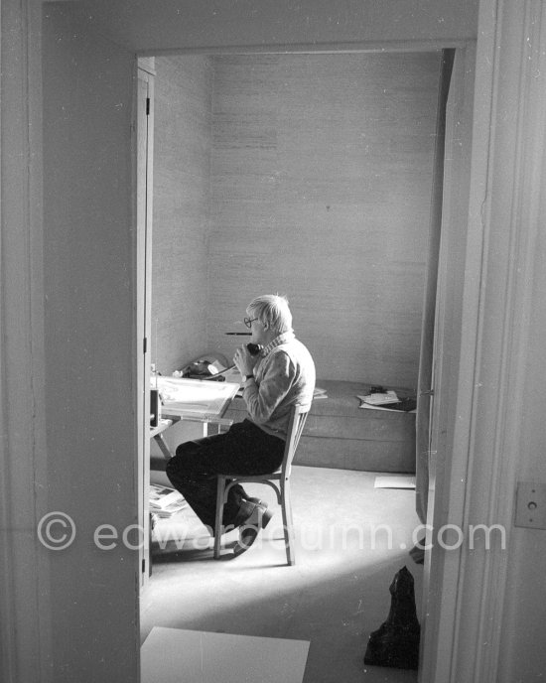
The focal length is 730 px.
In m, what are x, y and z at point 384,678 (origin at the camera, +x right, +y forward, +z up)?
(0.36, 2.36, -1.09)

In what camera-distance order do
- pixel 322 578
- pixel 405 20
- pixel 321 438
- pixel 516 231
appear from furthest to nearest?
pixel 321 438
pixel 322 578
pixel 405 20
pixel 516 231

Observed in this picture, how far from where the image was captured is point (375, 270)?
16.4 ft

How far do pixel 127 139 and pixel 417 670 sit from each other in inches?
74.2

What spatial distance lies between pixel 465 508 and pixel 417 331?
384cm

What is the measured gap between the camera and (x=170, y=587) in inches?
115

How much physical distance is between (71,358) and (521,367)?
97 centimetres

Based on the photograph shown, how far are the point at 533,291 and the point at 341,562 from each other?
2270mm

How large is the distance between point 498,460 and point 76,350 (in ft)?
3.14

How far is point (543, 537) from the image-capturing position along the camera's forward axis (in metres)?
1.23

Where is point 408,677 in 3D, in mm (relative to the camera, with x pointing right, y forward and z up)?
(440, 2359, -1092)

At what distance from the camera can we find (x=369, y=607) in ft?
9.20

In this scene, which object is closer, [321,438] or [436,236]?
[436,236]

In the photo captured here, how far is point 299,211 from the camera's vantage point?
4.93m

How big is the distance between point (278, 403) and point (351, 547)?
0.81m

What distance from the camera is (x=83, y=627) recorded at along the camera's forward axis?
171cm

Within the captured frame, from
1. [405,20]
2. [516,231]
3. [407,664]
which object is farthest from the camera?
[407,664]

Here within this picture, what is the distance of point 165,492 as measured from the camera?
365cm

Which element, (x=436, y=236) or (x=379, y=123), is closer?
(x=436, y=236)

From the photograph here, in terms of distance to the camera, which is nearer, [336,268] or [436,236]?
[436,236]

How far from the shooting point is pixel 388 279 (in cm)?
501

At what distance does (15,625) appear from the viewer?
1.45 m

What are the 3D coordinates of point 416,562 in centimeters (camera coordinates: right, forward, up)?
(63, 321, -98)
